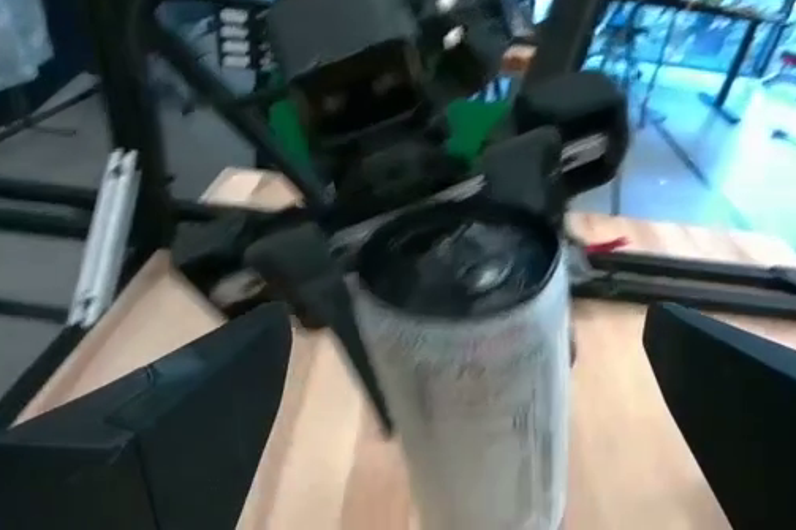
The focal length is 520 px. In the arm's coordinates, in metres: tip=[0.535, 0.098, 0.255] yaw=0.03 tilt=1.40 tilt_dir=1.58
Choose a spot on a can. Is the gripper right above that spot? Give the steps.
Can: pixel (461, 299)
Spot straight below the gripper: (470, 385)
Gap right in the picture: about -0.004 m
Gap up in the picture: about 0.013 m
Picture right, in the arm's axes = (cos(yaw), sin(yaw)) = (cos(0.03), sin(0.03)) = (1.000, 0.030)
Picture up, in the arm's axes = (-sin(yaw), cos(yaw)) = (-0.030, 1.000)
Move = gap right * picture right + gap up * picture up = -0.004 * (1.000, 0.030) + 0.013 * (-0.030, 1.000) = (-0.004, 0.013) m
New position = tip + move = (0.535, 0.098) + (-0.004, 0.013) = (0.531, 0.111) m
Distance to move = sqrt((-0.004)^2 + 0.013^2) = 0.014 m
Lined up (within 0.02 m)? 0.014 < 0.02, so yes
